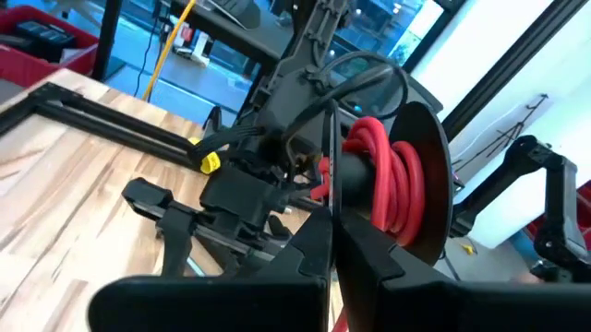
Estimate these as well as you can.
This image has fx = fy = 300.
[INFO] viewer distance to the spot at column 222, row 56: 3241 mm
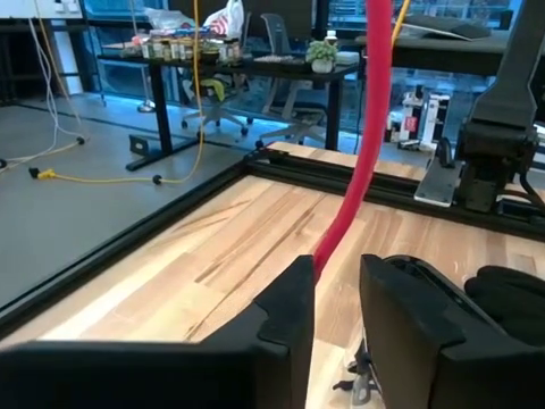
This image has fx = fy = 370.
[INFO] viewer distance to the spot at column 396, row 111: 3082 mm
